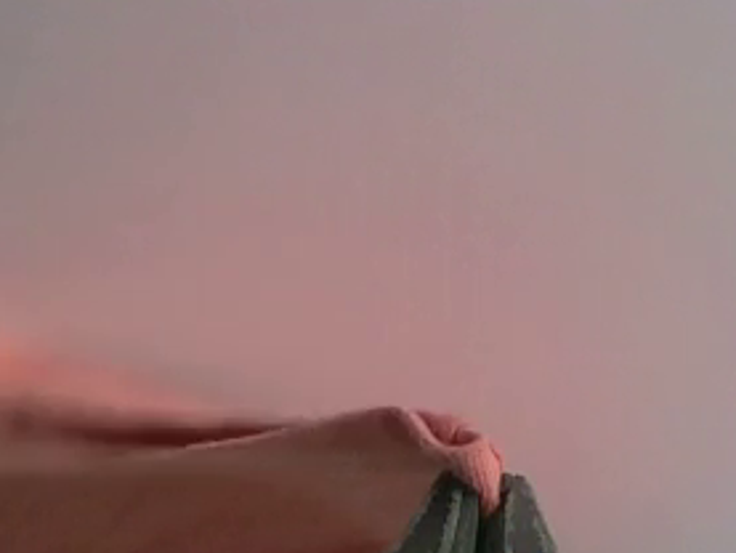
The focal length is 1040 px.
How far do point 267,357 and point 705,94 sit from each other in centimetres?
19.8

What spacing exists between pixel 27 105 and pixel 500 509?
0.231 meters

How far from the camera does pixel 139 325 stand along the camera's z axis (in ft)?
1.313

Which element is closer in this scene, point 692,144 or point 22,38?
point 22,38

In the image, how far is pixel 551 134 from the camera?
0.342 m

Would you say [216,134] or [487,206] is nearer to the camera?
[216,134]

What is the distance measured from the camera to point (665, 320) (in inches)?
17.25

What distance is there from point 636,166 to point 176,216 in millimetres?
156

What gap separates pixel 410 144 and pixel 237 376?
142 millimetres

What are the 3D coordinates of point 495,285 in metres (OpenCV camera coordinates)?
(0.050, 0.004, 0.404)

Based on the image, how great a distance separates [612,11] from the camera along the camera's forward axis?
0.997 ft

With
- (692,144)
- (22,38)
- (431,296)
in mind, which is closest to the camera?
(22,38)

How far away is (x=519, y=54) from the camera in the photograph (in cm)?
31.4

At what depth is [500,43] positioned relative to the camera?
0.310 meters

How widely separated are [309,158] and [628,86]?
103 mm

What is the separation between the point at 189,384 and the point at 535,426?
0.551ft

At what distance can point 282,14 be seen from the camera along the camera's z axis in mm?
296

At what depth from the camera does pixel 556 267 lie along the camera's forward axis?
1.309 ft

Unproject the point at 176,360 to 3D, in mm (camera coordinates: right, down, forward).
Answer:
(-73, 33, 420)

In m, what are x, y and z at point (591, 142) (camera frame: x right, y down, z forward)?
(0.075, -0.045, 0.346)

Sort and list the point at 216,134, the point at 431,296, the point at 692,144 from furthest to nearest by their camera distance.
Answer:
the point at 431,296 → the point at 692,144 → the point at 216,134

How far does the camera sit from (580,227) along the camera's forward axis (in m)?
0.381

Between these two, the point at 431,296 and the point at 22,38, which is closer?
the point at 22,38
